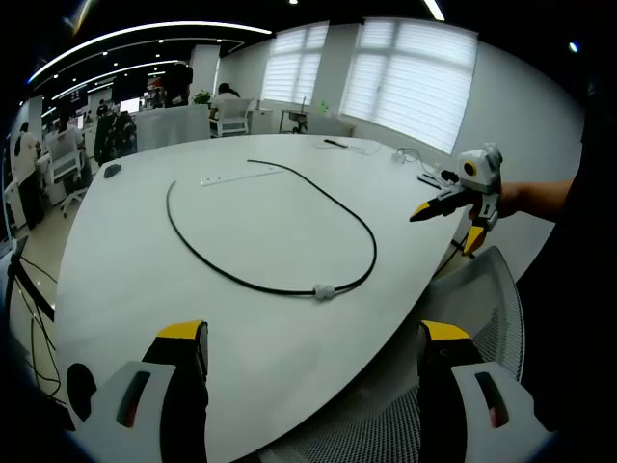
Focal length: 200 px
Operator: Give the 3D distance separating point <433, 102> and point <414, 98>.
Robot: 28cm.
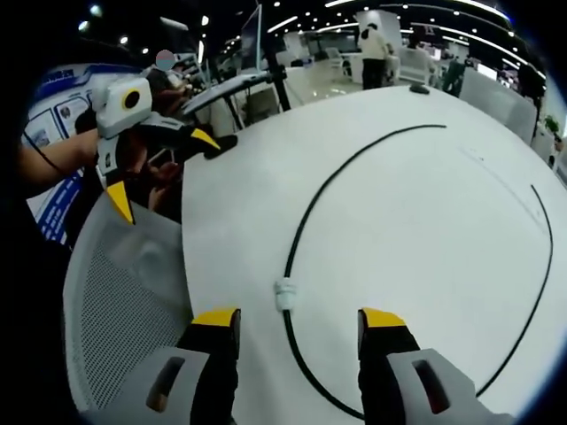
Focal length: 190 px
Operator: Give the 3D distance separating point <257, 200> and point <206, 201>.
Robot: 11cm.
